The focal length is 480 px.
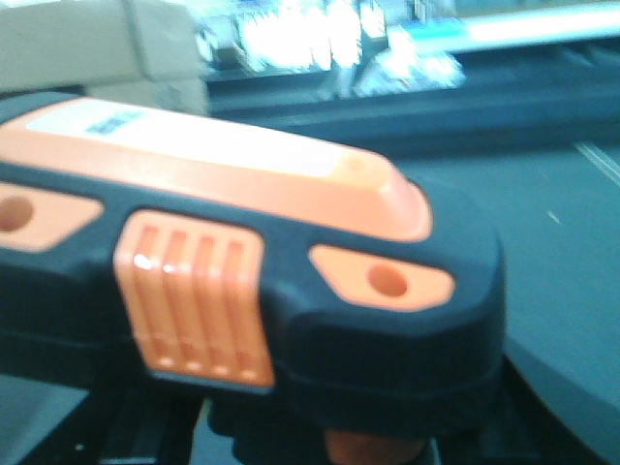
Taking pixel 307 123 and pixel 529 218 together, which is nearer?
pixel 529 218

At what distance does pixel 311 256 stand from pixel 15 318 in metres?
0.04

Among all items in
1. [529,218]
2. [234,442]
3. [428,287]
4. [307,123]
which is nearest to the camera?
[428,287]

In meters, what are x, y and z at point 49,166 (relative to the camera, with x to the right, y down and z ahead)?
(-0.039, -0.008, 0.072)

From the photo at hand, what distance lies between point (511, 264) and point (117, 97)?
0.68 meters

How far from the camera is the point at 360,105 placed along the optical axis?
103.0 centimetres

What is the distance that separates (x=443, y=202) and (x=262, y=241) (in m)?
0.03

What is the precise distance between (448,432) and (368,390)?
0.02 m

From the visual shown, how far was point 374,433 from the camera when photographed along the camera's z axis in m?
0.07

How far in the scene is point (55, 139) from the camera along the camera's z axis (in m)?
0.08

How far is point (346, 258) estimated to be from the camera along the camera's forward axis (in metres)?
0.07

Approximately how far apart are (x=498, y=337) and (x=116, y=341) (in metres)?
0.05

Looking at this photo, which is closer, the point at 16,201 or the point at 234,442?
the point at 16,201

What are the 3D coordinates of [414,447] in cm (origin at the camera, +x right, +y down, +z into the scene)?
(1.7, 3.9, 8.3)

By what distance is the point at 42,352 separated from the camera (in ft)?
0.22

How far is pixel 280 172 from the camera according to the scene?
0.255ft

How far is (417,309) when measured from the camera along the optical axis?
2.41 inches

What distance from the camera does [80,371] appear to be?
70 mm

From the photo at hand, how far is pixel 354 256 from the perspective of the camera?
0.07 metres

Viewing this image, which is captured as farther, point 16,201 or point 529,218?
point 529,218

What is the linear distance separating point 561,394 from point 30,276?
0.08m

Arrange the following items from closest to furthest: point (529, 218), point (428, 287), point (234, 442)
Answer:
point (428, 287), point (234, 442), point (529, 218)

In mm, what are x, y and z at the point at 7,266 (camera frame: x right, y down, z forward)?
(-38, 6, 61)
